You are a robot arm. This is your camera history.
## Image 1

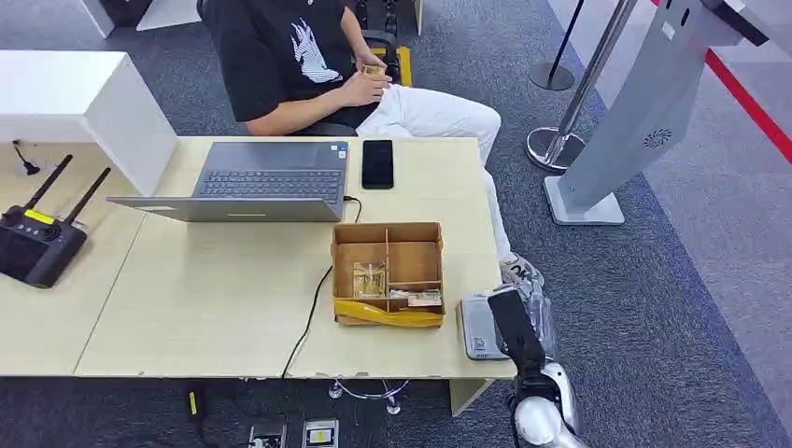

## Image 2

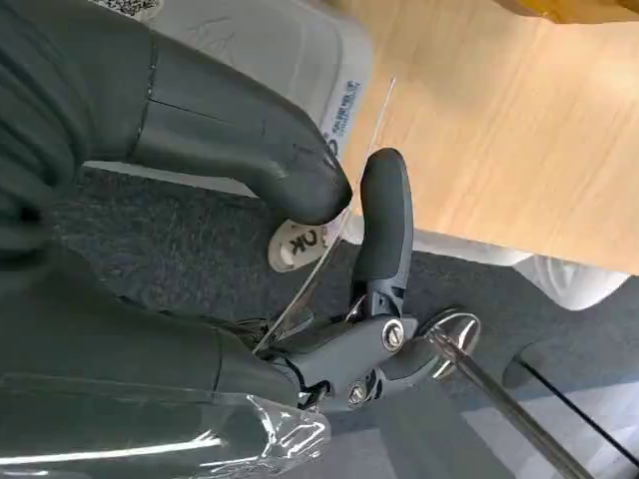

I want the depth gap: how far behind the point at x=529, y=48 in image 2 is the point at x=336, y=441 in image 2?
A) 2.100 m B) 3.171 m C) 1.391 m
C) 1.391 m
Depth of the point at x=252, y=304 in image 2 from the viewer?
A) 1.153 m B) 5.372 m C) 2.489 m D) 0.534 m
A) 1.153 m
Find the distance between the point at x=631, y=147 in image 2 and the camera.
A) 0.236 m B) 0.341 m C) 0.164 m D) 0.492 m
B) 0.341 m
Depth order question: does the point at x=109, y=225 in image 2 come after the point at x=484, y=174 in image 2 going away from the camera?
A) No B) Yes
B) Yes
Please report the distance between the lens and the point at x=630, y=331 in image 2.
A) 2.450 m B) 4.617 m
A) 2.450 m
